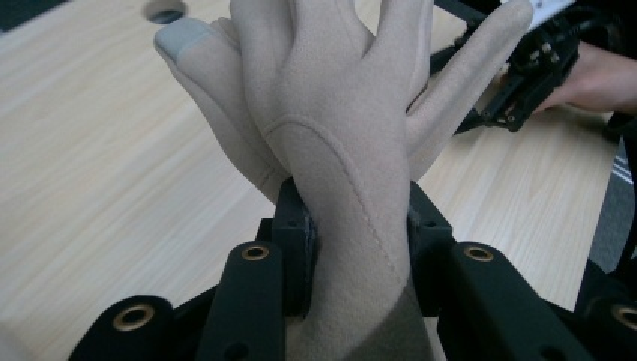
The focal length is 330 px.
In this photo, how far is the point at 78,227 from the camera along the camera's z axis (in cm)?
26.0

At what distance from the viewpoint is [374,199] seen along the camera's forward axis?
0.082 meters

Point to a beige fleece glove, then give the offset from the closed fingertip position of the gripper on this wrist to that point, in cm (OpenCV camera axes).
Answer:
(331, 127), offset (-0.6, -2.2, -2.8)

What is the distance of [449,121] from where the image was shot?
0.121m

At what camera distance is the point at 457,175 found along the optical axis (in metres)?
0.326

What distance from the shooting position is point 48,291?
0.783ft

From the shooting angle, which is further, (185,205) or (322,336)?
(185,205)

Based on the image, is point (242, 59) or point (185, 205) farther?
point (185, 205)

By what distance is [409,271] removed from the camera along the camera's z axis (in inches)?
3.15

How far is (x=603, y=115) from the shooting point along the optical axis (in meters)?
0.387

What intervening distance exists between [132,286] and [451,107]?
25.3 centimetres

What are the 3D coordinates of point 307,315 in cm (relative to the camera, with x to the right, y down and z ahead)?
(-0.3, 3.4, 8.2)

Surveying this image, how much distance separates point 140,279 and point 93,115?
0.544 ft

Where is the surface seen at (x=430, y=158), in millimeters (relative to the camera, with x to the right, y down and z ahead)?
(44, -9, 129)

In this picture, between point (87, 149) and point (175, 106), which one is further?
point (175, 106)

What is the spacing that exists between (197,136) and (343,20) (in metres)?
0.245

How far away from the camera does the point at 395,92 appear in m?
0.094

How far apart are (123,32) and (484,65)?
381 millimetres
